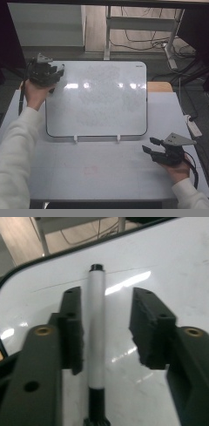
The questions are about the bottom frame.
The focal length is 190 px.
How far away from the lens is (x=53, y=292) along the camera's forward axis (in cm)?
11.7

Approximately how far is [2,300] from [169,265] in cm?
11.9

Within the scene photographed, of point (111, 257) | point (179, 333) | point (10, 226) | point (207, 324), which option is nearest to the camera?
point (179, 333)

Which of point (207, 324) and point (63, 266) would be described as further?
point (207, 324)

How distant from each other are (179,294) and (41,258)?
10.4 centimetres

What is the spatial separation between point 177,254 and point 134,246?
37 mm

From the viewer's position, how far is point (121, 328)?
0.429ft

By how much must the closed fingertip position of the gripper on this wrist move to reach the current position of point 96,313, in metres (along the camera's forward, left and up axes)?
(0.006, 0.004, 0.000)

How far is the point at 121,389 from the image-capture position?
12.8cm

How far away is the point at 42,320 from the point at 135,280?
0.070m

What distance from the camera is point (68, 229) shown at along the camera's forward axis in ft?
5.981

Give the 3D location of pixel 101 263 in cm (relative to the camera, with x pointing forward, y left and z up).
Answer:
(12.8, 0.2, 3.9)

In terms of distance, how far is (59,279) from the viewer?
11.9 centimetres

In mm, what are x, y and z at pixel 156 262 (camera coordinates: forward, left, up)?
(143, -38, 44)

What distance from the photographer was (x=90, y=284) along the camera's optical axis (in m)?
0.122

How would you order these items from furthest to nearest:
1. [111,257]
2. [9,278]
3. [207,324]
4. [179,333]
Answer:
[207,324] > [111,257] > [9,278] > [179,333]

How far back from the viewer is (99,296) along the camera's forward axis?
120 millimetres

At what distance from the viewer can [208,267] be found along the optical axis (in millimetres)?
159

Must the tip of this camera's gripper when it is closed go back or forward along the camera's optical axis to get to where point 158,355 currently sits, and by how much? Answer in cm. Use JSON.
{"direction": "back", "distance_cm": 1.9}

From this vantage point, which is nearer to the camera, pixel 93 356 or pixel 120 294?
pixel 93 356

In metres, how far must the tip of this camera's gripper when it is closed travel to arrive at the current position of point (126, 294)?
0.033

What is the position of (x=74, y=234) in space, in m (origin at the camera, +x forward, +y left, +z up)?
(1.802, 0.292, 0.835)

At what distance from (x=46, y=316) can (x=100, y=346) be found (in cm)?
3.8

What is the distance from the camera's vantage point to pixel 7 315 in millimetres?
108

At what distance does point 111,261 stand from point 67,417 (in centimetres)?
10.6

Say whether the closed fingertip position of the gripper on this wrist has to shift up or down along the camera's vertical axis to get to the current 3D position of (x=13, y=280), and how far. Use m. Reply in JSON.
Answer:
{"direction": "up", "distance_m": 0.020}
